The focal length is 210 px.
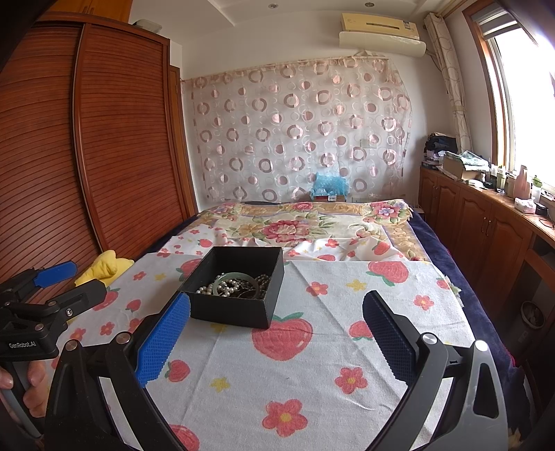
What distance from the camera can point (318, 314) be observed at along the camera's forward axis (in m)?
0.280

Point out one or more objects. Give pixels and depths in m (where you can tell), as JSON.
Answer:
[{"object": "black open box", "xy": [230, 308], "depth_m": 0.259}, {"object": "wooden wardrobe", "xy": [86, 156]}, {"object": "strawberry-print cloth", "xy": [312, 364], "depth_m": 0.209}, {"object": "yellow plush toy", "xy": [104, 265], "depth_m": 0.529}, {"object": "pale green bangle", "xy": [236, 280]}]

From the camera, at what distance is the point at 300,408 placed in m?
0.160

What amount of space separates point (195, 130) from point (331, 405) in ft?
8.127

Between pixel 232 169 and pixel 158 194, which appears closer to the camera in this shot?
pixel 158 194

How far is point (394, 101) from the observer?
152.2 cm

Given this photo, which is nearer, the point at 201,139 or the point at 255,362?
the point at 255,362

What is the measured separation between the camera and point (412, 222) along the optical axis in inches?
42.41

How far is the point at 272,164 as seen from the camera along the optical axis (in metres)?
2.071

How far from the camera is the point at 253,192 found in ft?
7.341

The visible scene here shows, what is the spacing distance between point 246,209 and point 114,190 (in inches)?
35.75

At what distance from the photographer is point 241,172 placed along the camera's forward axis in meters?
2.171

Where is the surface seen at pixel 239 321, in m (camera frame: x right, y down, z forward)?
(-0.049, 0.117, 0.267)

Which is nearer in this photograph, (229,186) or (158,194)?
(158,194)

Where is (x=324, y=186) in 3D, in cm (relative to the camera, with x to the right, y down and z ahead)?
(47.1, -46.9, 203.0)

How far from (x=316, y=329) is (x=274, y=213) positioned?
1.193m

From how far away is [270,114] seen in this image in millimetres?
1855

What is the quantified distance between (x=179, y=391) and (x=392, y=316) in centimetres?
24.1
